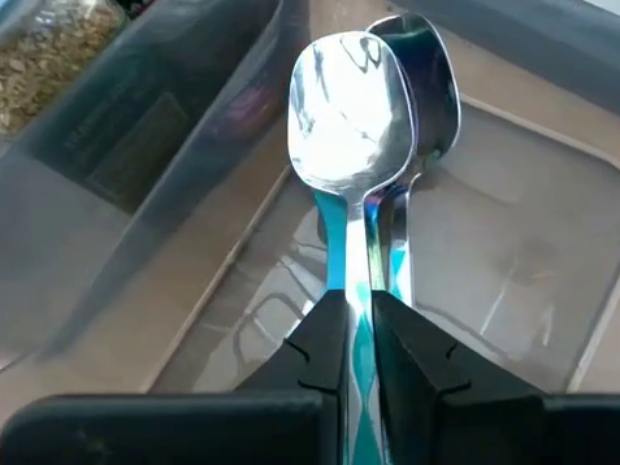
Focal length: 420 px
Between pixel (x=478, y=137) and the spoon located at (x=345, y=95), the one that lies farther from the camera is pixel (x=478, y=137).
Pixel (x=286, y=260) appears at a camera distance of 0.158 m.
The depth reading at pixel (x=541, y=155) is 0.155 m.
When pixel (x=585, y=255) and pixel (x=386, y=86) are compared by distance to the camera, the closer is pixel (x=386, y=86).
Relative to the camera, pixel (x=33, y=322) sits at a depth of 0.165 m.
